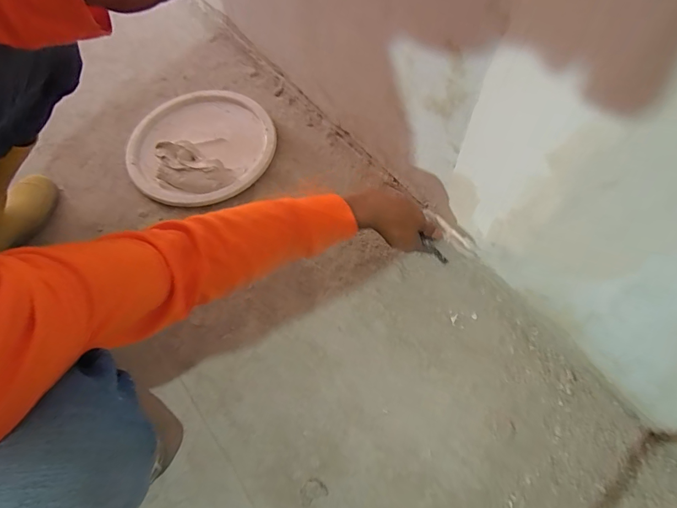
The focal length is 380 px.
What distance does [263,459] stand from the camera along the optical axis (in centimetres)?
52.8

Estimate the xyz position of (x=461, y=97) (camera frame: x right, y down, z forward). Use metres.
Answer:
(0.155, -0.198, 0.478)

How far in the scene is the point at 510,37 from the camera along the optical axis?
0.383 metres

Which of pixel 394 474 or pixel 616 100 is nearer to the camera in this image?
pixel 616 100

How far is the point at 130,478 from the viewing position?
23.0 centimetres

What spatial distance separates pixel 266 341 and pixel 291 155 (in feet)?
1.277

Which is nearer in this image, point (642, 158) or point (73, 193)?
point (642, 158)

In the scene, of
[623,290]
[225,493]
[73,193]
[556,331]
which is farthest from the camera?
[73,193]

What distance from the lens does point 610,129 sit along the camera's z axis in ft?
1.150

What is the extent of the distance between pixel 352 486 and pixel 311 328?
0.228 m

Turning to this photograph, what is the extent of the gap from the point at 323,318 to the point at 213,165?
14.64 inches

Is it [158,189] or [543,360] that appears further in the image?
[158,189]

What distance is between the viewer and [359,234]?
0.690 metres

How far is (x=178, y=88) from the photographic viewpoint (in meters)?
0.874

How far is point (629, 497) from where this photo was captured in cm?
50.7

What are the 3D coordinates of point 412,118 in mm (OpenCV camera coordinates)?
(114, -207, 578)

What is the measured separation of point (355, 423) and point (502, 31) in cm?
52.3

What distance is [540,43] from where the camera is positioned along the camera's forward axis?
36.1 centimetres

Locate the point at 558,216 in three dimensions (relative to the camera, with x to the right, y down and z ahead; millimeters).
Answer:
(264, -45, 453)

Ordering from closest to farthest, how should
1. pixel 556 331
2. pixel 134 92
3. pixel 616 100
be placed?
1. pixel 616 100
2. pixel 556 331
3. pixel 134 92

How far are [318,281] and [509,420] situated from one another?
14.18 inches

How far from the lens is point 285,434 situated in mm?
543

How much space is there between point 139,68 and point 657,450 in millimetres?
1242
